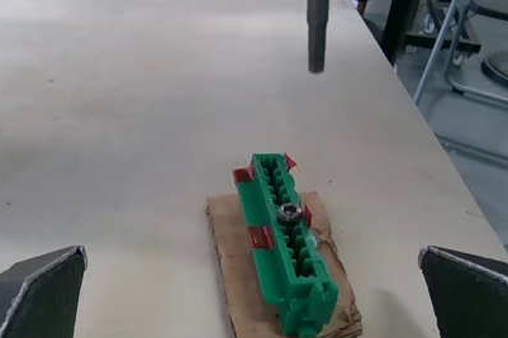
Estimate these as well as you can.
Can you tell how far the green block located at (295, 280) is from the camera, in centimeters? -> 10 cm
